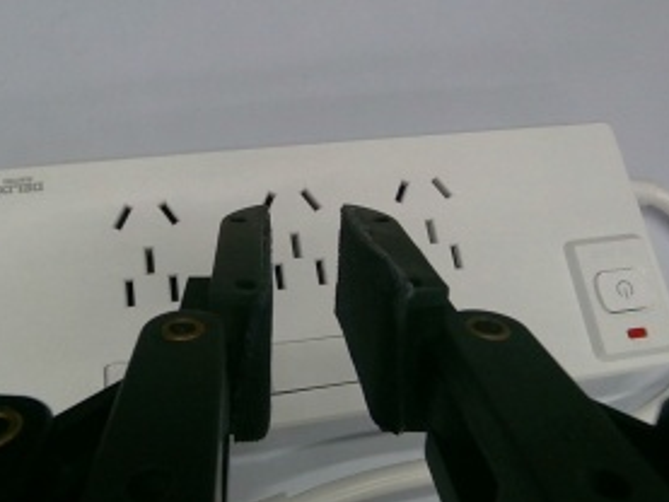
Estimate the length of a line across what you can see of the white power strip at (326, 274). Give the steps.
Physical span ≈ 8.4 cm
Edges: (316, 147), (338, 416)
Span in pixels = √((338 - 316)² + (416 - 147)²) = 270 px
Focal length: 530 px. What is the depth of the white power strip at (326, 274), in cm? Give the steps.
Depth = focal length × physical span / span in pixels = 530 × 8.4 / 270 = 16.5 cm
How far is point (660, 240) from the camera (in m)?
0.20
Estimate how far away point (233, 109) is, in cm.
20.0
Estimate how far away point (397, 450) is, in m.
0.17
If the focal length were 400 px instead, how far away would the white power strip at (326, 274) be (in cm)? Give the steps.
Depth = focal length × physical span / span in pixels = 400 × 8.4 / 270 = 12.4 cm
